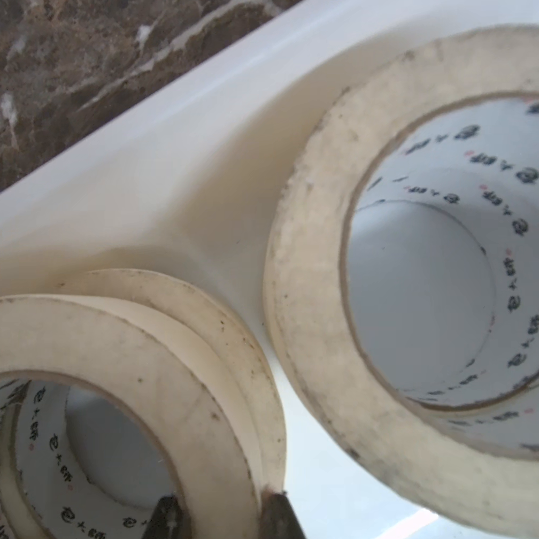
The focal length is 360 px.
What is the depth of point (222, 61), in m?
0.096
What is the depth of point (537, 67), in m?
0.084
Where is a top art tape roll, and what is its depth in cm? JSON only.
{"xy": [504, 247], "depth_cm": 13.8}
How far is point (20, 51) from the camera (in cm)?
18.4
